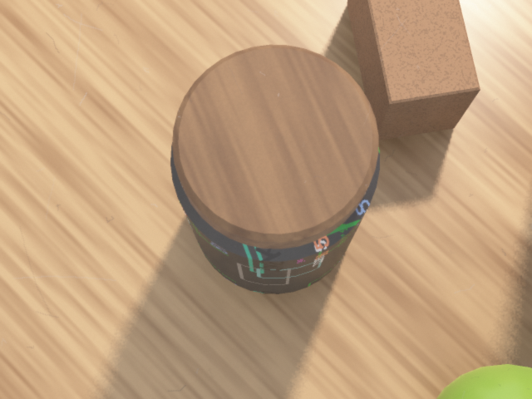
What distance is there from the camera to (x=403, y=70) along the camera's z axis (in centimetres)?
31.2

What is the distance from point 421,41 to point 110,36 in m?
0.136

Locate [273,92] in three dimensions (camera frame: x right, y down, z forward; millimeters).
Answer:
(2, -31, 248)

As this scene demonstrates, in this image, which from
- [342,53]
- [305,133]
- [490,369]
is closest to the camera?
[305,133]

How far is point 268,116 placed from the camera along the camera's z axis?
0.246m

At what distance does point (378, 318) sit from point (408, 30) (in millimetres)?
114

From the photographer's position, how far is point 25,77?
36.3 cm

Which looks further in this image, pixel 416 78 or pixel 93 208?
pixel 93 208

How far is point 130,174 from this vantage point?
353 mm

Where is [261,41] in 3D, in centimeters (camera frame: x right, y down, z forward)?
(-0.2, -6.9, 36.6)

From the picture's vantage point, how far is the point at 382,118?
328mm

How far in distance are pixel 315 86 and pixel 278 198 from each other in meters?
0.036

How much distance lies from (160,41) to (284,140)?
5.60 inches

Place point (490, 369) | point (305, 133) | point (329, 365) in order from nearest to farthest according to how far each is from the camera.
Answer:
point (305, 133) < point (490, 369) < point (329, 365)

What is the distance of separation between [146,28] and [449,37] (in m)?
0.132

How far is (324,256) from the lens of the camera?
0.273 metres

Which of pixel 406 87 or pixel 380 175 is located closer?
pixel 406 87

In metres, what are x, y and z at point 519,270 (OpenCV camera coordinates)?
(0.103, 0.029, 0.342)

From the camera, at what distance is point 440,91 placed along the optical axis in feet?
1.019

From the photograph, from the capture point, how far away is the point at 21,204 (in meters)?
0.350

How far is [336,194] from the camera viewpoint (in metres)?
0.240

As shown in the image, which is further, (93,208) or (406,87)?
(93,208)

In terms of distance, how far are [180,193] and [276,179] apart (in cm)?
3.5
